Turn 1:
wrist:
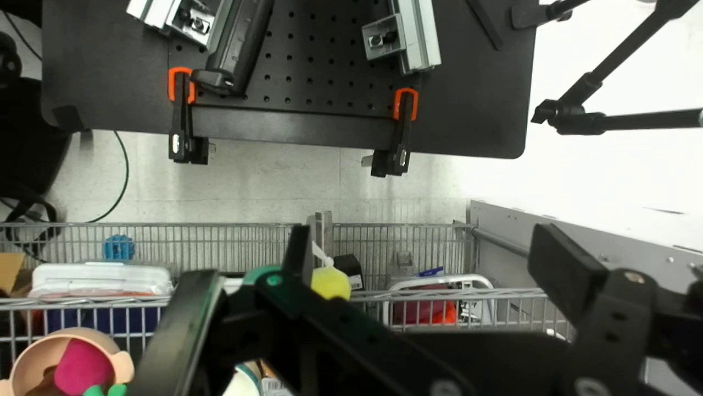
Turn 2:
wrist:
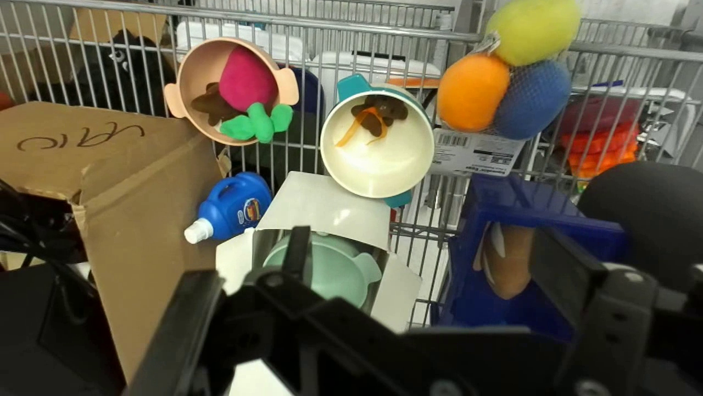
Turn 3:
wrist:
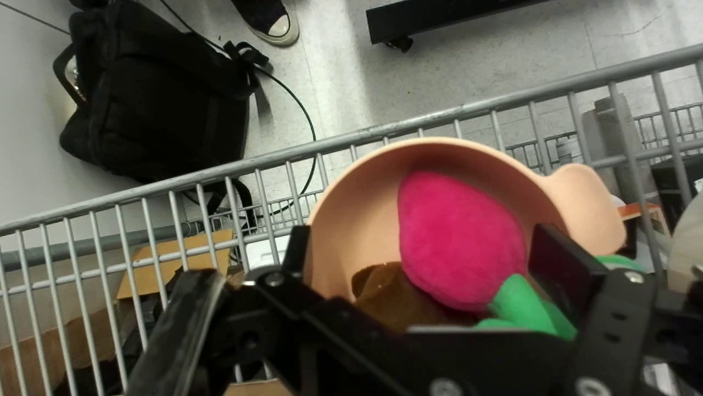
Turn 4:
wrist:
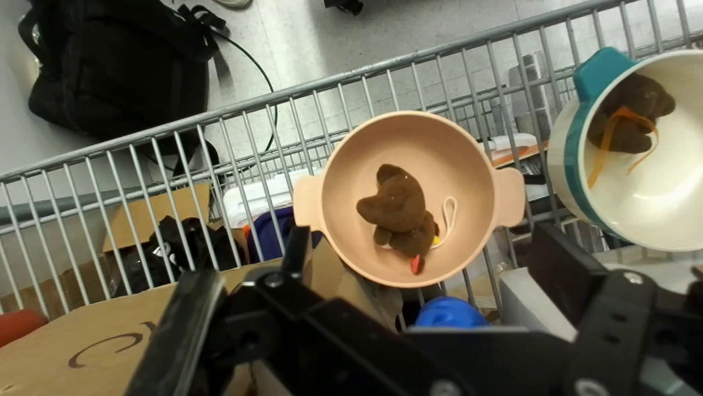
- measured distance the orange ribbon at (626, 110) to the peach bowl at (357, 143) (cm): 19
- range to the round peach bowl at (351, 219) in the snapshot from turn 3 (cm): 20
